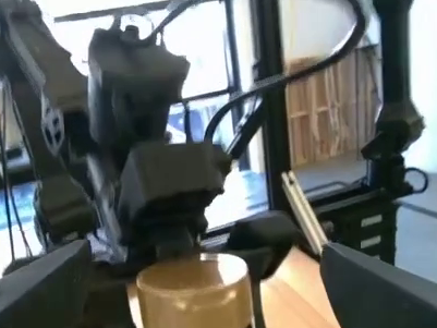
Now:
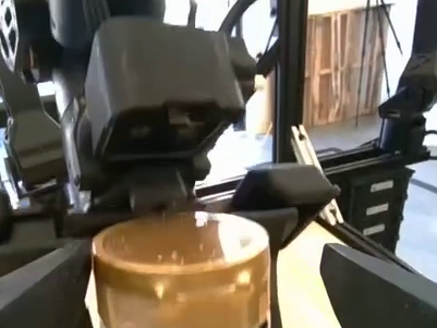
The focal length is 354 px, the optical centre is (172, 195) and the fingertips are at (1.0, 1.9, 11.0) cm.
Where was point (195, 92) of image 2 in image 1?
[193, 184]
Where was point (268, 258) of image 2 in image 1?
[249, 282]
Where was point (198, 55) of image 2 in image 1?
[194, 161]
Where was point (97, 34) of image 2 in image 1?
[132, 151]
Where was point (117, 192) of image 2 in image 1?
[145, 245]
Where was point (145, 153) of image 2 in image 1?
[163, 217]
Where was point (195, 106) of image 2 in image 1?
[194, 192]
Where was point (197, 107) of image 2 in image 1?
[195, 192]
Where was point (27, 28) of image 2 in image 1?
[69, 129]
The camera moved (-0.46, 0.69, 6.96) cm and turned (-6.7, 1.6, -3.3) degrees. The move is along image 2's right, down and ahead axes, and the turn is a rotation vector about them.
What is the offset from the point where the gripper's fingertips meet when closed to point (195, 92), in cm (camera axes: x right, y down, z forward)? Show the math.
In image 1: (193, 184)
Lens distortion: small
Corrected for the turn = (193, 184) rotated by (6.7, -1.6, 3.3) degrees = (185, 143)
Parallax in y = 143 - 92 = 51 px
Pixels from centre = 143 - 195 = -52 px
Depth = (focal length × move down - pixels from centre × move ahead) / parallax = (354 × 0.69 - (-52) × 6.96) / 51 = (244.26 - (-361.92)) / 51 = 606.18 / 51 = 11.9 cm
Right of the camera = (x - centre x) × depth / focal length = (195 - 172) × 11.9 / 354 = 0.8 cm
Down from the camera = (y - centre y) × depth / focal length = (92 - 195) × 11.9 / 354 = -3.5 cm
Offset = (right, down, depth) - fingertips = (0.8, -3.5, 11.9) - (1.0, 1.9, 11.0) = (-0.2, -5.4, 0.9) cm
If I closed now, would that point be between the fingertips? no
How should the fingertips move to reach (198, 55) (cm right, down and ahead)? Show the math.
In image 1: (194, 161)
Lens distortion: small
Corrected for the turn = (194, 161) rotated by (6.7, -1.6, 3.3) degrees = (188, 120)
Parallax in y = 120 - 55 = 65 px
Pixels from centre = 120 - 195 = -75 px
Depth = (focal length × move down - pixels from centre × move ahead) / parallax = (354 × 0.69 - (-75) × 6.96) / 65 = (244.26 - (-522)) / 65 = 766.26 / 65 = 11.8 cm
Right of the camera = (x - centre x) × depth / focal length = (198 - 172) × 11.8 / 354 = 0.9 cm
Down from the camera = (y - centre y) × depth / focal length = (55 - 195) × 11.8 / 354 = -4.7 cm
Offset = (right, down, depth) - fingertips = (0.9, -4.7, 11.8) - (1.0, 1.9, 11.0) = (-0.1, -6.6, 0.8) cm
If I closed now, would that point be between the fingertips? no
